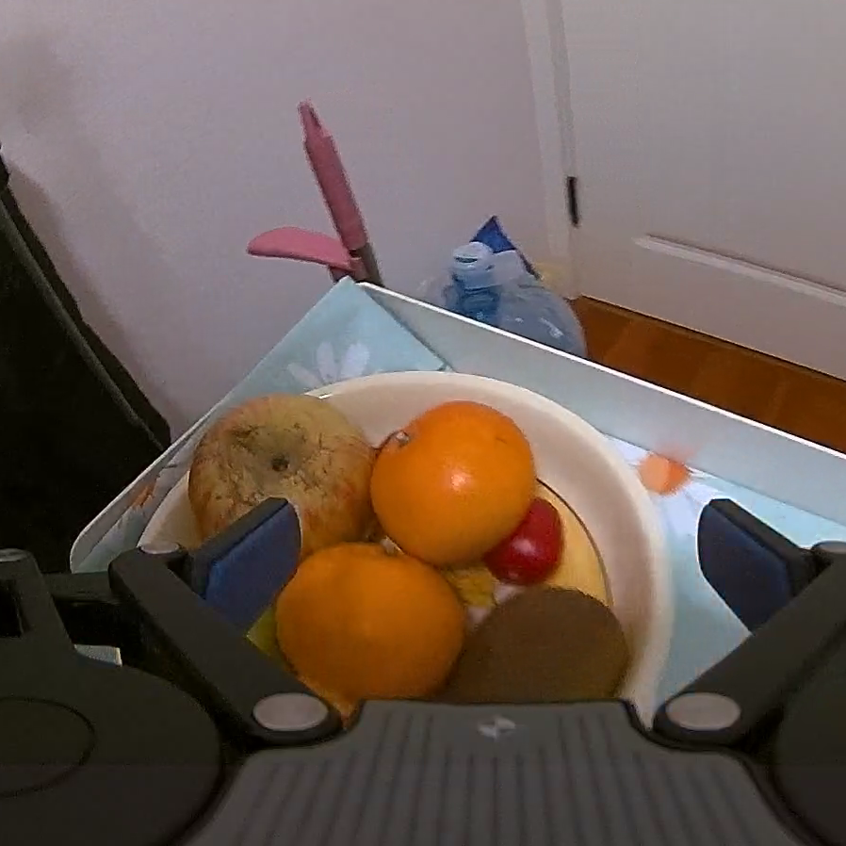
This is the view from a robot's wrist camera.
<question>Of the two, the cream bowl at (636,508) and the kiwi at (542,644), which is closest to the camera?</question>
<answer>the kiwi</answer>
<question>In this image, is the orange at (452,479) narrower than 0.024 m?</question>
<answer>nope</answer>
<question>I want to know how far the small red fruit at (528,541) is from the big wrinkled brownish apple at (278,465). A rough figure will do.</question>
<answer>around 0.09 m</answer>
